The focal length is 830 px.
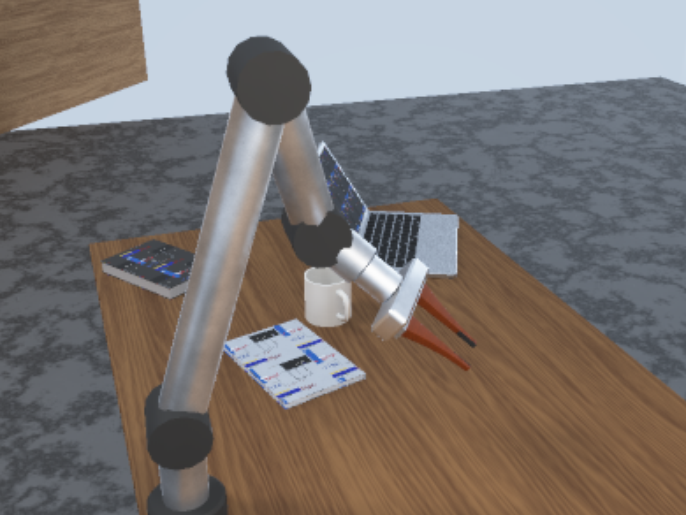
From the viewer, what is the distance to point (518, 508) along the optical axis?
3.278 ft

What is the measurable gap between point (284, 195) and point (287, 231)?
7.1 centimetres

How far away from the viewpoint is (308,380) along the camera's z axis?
1.24 m

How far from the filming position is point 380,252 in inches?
64.86

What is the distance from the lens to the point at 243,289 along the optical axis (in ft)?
5.04

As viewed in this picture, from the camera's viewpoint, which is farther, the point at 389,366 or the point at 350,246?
the point at 389,366

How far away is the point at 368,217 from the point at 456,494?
883mm

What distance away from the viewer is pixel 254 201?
82.9 cm

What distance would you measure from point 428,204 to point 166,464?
112.6 centimetres

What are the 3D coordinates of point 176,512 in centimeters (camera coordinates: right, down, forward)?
(-18.9, 29.0, 95.9)

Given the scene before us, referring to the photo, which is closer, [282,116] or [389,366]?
[282,116]

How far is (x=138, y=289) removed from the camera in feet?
5.06

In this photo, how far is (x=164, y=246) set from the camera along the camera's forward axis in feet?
5.43

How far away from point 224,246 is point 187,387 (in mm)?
166

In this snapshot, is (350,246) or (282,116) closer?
(282,116)

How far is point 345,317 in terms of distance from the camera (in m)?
1.37

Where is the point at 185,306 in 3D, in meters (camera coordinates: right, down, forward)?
(-0.162, 0.051, 0.875)

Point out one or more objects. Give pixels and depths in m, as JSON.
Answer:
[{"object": "mug", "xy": [326, 299], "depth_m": 1.385}, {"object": "book", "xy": [292, 362], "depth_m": 1.289}]
